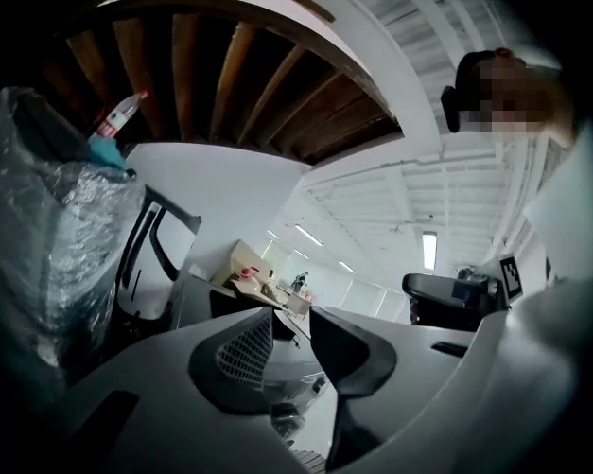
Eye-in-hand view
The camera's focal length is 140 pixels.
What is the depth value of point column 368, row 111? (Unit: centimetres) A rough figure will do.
81

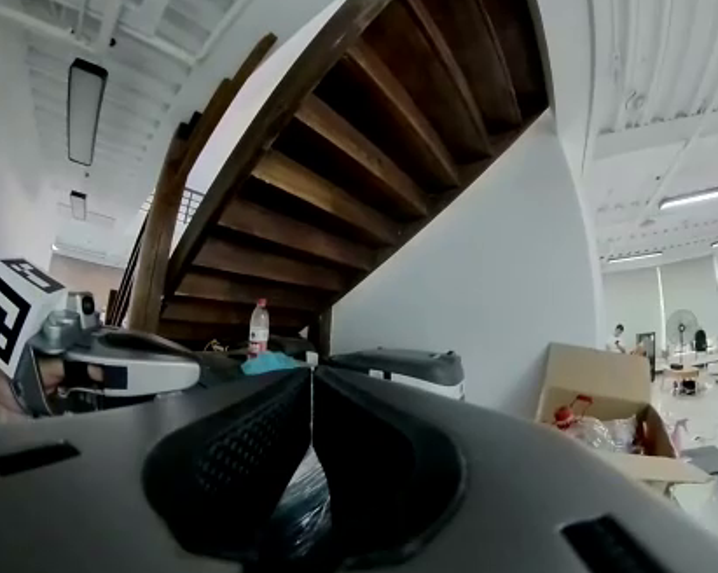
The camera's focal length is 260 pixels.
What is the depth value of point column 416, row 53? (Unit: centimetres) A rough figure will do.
76

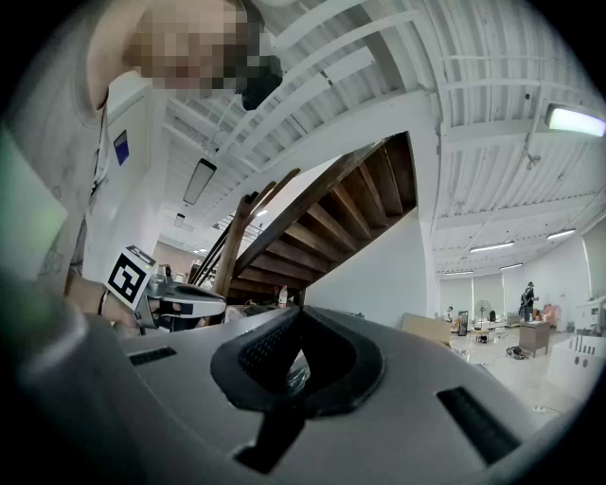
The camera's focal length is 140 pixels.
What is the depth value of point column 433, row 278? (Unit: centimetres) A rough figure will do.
165

